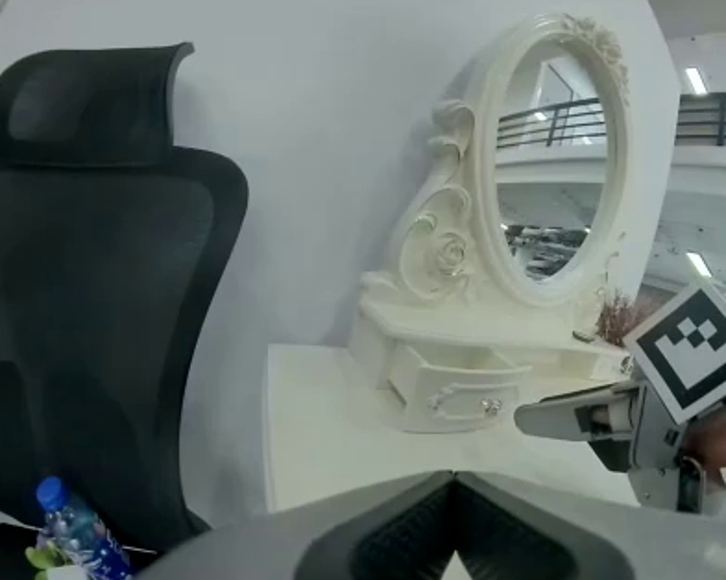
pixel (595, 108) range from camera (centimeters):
48.6
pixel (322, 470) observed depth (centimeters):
19.7
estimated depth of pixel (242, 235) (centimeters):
43.4
